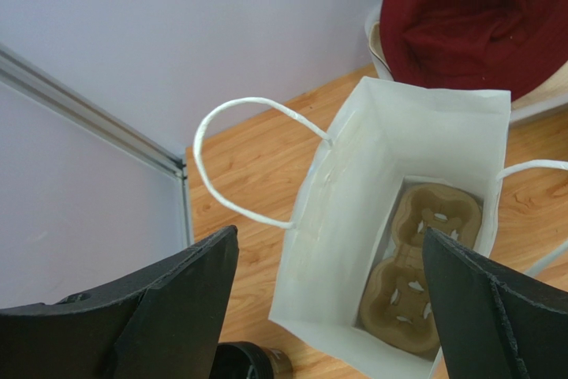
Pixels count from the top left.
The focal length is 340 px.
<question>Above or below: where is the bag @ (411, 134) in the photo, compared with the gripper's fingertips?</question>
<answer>In the photo, the bag @ (411, 134) is above the gripper's fingertips.</answer>
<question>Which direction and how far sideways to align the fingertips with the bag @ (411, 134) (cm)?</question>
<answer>Probably 8.2 centimetres to the right.</answer>
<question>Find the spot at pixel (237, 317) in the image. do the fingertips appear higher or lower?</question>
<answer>The fingertips are higher in the image.</answer>
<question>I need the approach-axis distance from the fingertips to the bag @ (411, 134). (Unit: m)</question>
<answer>Estimated 0.192 metres.</answer>
